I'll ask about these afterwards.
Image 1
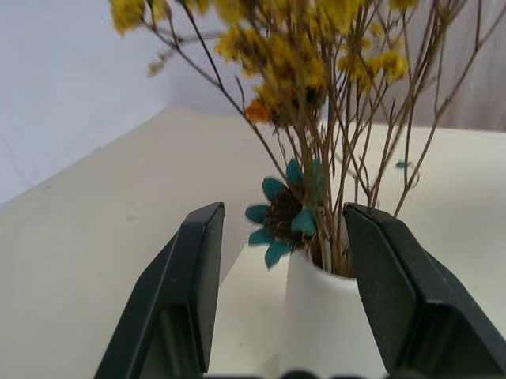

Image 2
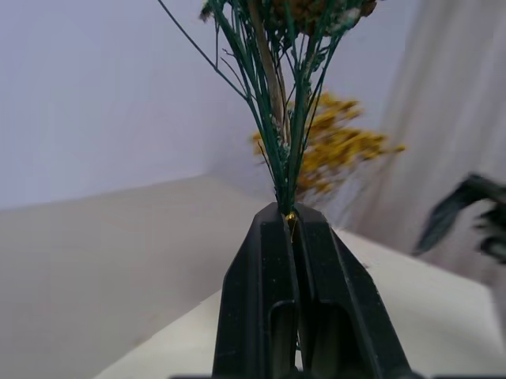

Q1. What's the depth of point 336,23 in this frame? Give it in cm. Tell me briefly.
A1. It's about 9.8 cm away.

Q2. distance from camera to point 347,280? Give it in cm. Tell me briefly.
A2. 6.5 cm.

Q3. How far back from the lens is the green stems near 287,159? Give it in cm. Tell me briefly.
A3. I'd estimate 9.5 cm.

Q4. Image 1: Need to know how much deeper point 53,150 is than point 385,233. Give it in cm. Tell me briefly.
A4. The gap is 46.5 cm.

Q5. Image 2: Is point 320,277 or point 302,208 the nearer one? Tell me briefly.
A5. That would be point 320,277.

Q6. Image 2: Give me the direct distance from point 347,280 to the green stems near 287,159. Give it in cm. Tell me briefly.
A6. Roughly 4.2 cm in a straight line.

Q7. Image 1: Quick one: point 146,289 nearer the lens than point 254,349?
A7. yes

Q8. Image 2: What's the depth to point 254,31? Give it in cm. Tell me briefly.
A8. It's about 9.8 cm away.

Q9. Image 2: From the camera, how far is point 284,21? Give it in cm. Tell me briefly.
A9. It's roughly 9.6 cm from the lens.

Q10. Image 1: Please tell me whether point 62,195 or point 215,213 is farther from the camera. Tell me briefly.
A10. The farther one is point 62,195.

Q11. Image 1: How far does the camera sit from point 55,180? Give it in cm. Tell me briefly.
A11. Looks like 53.5 cm.

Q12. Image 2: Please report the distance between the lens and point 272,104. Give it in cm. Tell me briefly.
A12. Around 9.7 cm.

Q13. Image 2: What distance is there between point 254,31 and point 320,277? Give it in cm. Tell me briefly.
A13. My estimate is 7.7 cm.

